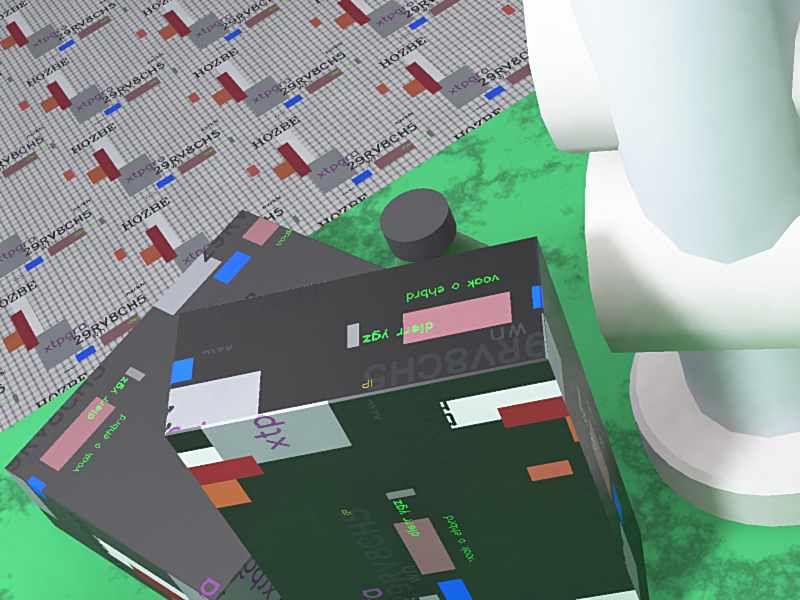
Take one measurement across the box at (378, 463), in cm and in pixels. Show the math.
Actual span ≈ 16.6 cm
Endpoints: (211, 500), (599, 416)
Span in the image = sqrt((599 - 211)^2 + (500 - 416)^2) = 397 px
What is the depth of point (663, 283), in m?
0.623
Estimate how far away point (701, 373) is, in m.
0.695
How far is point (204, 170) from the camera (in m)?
2.361
